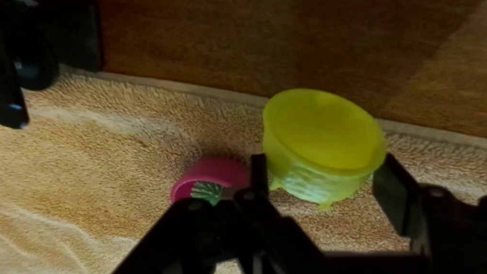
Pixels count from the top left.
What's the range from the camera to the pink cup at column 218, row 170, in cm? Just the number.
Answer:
23.8
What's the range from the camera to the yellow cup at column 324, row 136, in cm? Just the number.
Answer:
15.2
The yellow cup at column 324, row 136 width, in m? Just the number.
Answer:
0.050
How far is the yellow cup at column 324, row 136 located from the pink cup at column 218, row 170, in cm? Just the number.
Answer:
10.5
